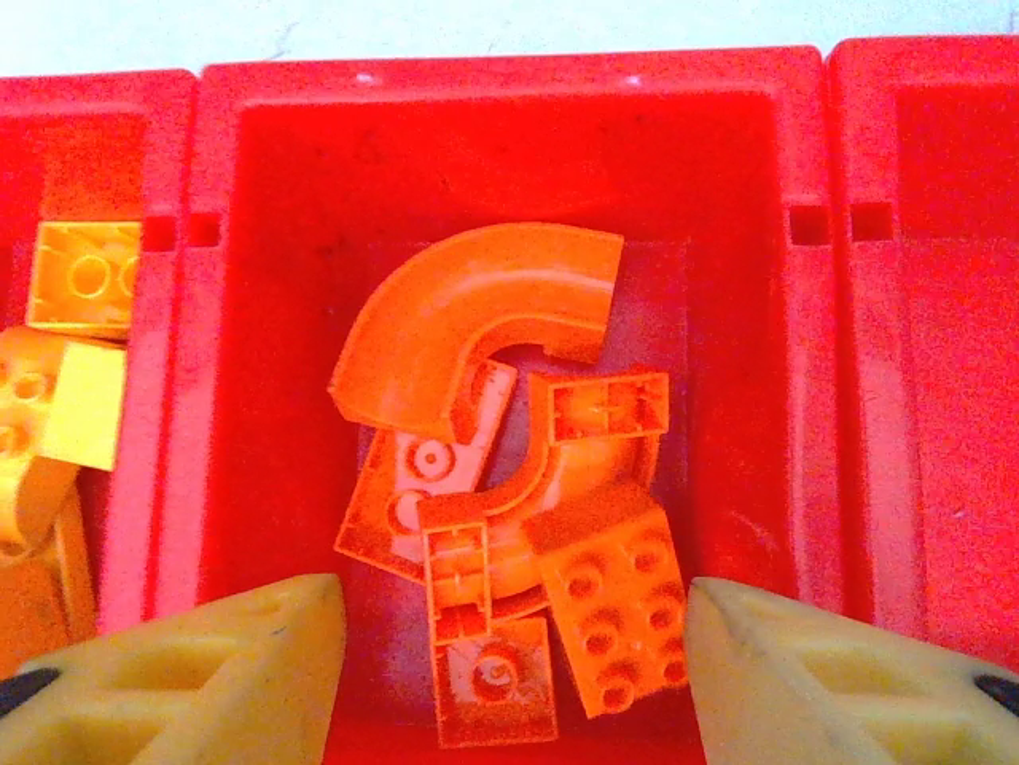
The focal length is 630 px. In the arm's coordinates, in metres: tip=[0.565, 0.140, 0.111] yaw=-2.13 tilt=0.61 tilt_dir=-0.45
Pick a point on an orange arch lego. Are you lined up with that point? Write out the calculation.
Orange arch lego: at (494, 287)
Where the gripper would land if lowered vertically: (530, 563)
Gap right in the image ~ -0.009 m
Gap up in the image ~ 0.066 m
Image right, in the arm's axes = (cos(yaw), sin(yaw)) = (cos(-2.13), sin(-2.13)) = (-0.531, -0.848)
Image up, in the arm's axes = (-sin(yaw), cos(yaw)) = (0.848, -0.531)
Move = gap right * image right + gap up * image up = -0.009 * (-0.531, -0.848) + 0.066 * (0.848, -0.531) = (0.061, -0.027) m
New position = tip + move = (0.565, 0.140) + (0.061, -0.027) = (0.626, 0.113) m
Distance to move = sqrt(0.061**2 + (-0.027)**2) = 0.067 m
Lined up (within 0.02 m)? 0.067 >= 0.02, so no
